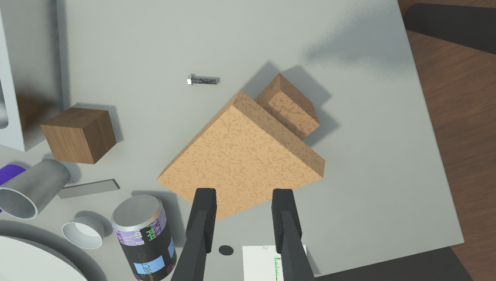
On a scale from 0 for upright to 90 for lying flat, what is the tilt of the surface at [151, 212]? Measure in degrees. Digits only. 0
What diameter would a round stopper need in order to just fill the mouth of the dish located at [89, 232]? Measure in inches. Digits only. 2.4
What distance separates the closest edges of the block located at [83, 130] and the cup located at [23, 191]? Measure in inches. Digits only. 2.2
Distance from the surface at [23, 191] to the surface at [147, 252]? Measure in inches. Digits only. 6.5
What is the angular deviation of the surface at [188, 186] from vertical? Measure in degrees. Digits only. 71
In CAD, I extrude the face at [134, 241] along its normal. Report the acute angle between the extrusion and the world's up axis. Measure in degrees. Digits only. 12
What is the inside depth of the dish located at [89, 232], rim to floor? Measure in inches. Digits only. 0.7
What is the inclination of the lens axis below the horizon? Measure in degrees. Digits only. 59
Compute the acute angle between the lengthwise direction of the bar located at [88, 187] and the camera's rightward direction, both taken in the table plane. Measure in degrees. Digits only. 15
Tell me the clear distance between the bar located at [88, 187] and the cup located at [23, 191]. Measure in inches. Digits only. 0.3
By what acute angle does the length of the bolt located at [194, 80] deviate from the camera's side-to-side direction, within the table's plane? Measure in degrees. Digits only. 2
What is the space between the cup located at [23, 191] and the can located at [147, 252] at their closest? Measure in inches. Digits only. 3.1
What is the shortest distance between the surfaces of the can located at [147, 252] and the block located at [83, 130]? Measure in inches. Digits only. 3.3
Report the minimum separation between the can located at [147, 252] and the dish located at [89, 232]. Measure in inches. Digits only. 2.0
